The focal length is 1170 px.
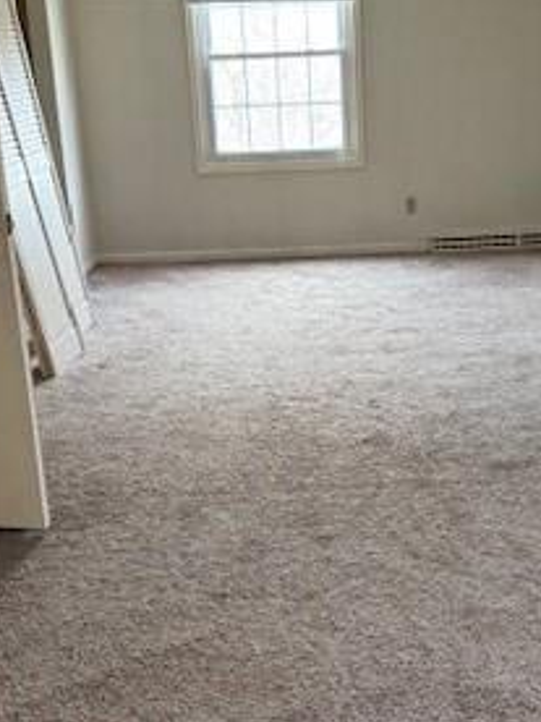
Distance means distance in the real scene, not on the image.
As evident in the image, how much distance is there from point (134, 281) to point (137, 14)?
174 centimetres

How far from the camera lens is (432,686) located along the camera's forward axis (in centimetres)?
247

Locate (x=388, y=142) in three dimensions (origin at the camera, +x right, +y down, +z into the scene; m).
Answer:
(0.78, -1.44, 7.83)

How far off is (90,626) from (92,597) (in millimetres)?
165

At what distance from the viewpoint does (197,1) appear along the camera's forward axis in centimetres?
768

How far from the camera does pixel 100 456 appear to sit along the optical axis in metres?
4.11

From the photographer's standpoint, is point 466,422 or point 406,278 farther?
point 406,278

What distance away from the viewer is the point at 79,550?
3311mm

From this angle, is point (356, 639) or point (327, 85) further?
point (327, 85)

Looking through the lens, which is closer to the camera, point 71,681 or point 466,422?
point 71,681

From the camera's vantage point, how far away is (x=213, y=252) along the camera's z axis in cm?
800

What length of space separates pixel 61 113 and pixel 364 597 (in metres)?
5.10

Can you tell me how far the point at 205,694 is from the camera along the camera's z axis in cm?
250

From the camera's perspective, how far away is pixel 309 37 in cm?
774

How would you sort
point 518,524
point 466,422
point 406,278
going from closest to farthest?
point 518,524
point 466,422
point 406,278

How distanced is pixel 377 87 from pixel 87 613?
553 centimetres

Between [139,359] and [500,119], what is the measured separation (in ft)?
11.5

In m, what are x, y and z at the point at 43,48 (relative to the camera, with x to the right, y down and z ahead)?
(-1.34, -1.84, 7.19)

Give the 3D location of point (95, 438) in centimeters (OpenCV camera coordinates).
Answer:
(-64, 29, 432)

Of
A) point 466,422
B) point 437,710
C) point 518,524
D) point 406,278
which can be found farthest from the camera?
point 406,278

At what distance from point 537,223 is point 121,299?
2.91 metres

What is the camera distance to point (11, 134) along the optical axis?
5474mm

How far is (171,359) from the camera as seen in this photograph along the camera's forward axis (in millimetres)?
5426
